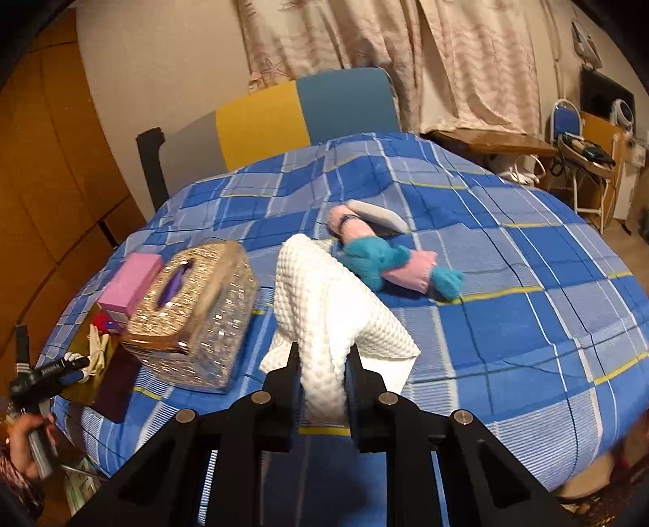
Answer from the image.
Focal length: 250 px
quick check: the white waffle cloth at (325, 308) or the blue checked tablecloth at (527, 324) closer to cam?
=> white waffle cloth
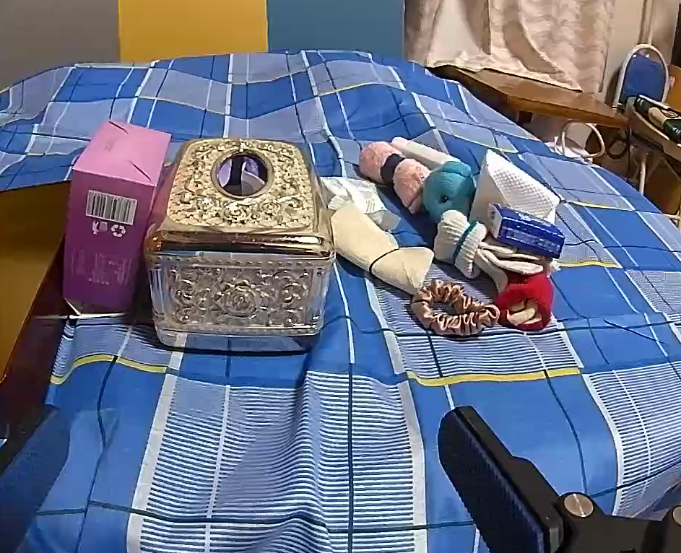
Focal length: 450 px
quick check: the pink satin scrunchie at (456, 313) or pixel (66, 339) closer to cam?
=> pixel (66, 339)
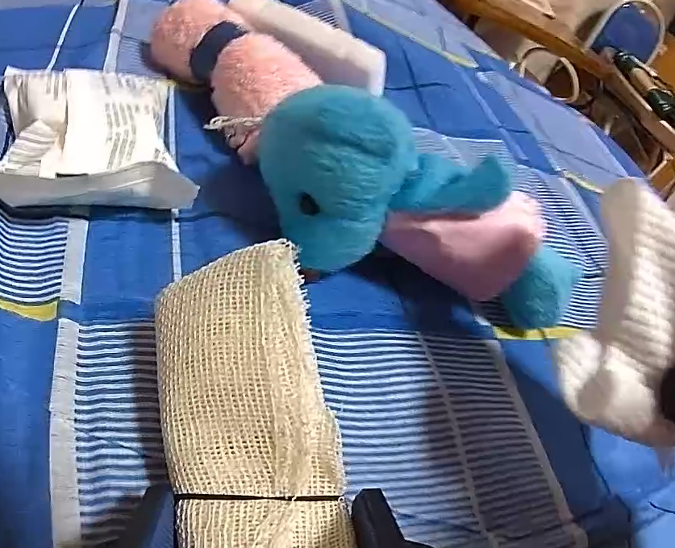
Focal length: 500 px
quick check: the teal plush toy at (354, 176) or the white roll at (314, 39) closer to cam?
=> teal plush toy
